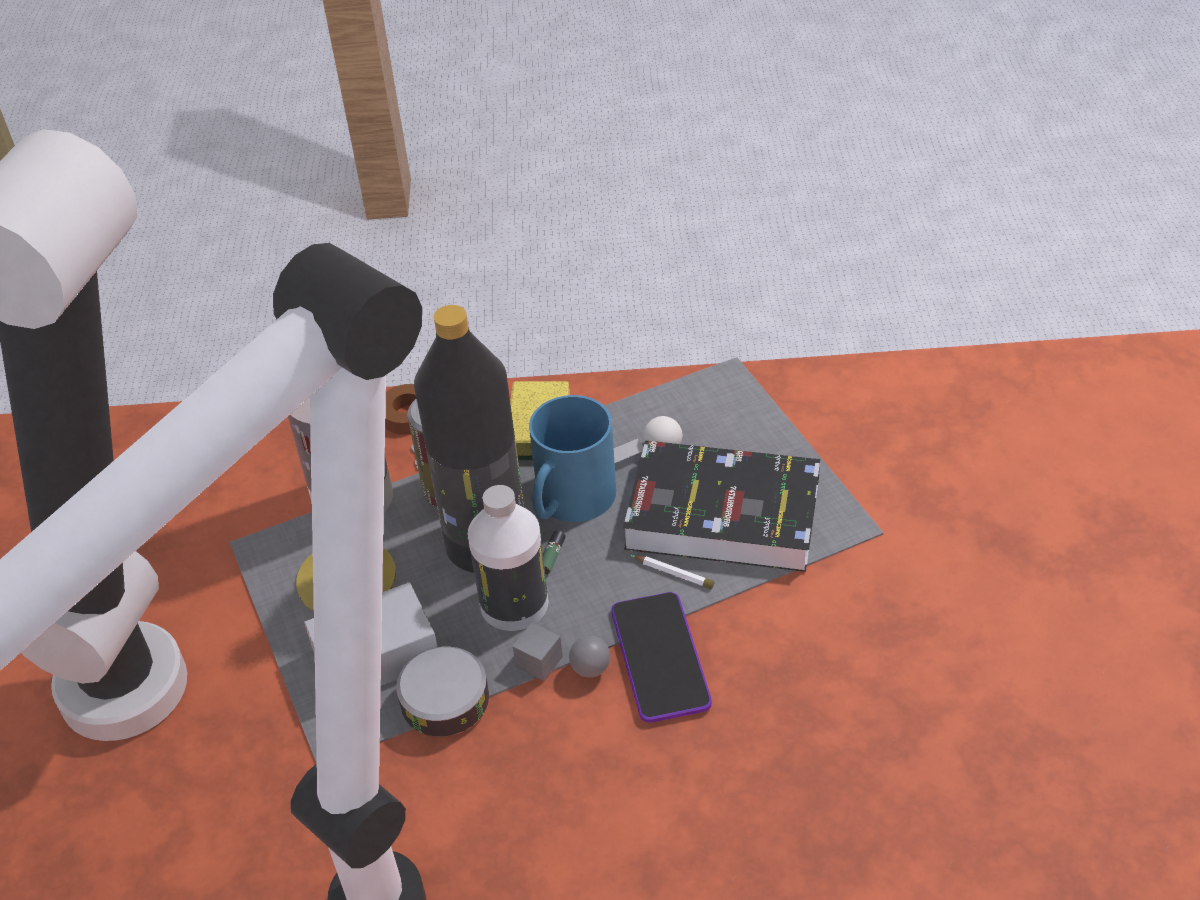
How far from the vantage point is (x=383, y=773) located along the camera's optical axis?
1359 millimetres

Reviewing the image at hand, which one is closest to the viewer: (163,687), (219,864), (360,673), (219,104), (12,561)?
(12,561)

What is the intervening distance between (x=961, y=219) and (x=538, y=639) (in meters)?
2.105

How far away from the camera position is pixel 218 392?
2.780 feet

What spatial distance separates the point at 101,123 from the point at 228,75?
349mm

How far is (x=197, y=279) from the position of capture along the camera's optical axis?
10.504 feet

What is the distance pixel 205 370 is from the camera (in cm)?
298.8

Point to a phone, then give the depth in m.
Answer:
(660,657), 1.422 m

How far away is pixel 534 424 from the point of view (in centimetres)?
153.5

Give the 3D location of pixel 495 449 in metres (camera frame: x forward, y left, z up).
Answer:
(1.405, 0.100, 0.000)

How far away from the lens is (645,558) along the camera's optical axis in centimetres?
151.0

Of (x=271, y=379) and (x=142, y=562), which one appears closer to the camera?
(x=271, y=379)

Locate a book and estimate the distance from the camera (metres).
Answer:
[723, 505], 1.522 metres

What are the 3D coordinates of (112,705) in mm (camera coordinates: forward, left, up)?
(1386, 460, -241)

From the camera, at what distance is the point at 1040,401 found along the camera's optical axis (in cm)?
166.0

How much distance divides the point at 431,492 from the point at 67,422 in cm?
51.6

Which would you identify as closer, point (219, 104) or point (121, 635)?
point (121, 635)

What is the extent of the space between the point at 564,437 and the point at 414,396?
213mm

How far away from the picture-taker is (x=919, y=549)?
1.515m
